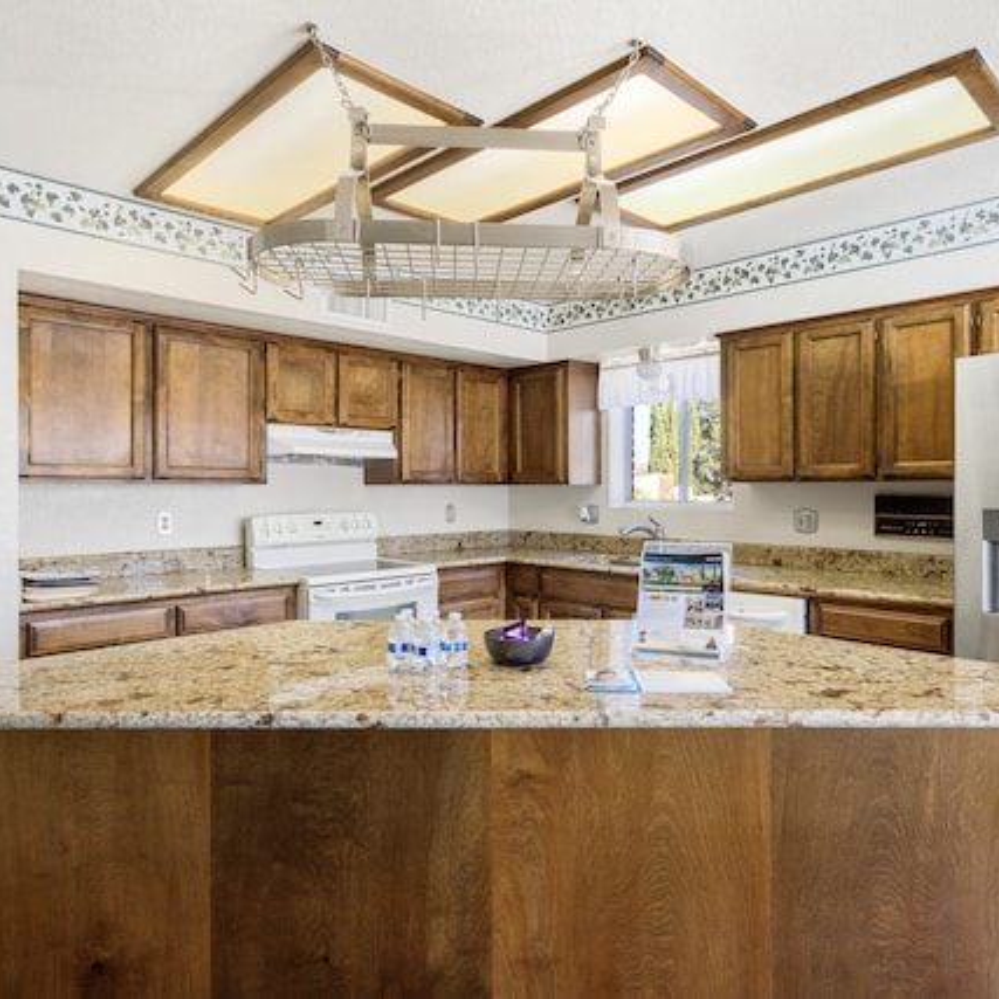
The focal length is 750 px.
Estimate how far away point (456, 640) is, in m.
1.660
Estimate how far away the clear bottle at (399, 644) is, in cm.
163.0
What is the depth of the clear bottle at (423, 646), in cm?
161.6
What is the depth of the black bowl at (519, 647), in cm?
164.6
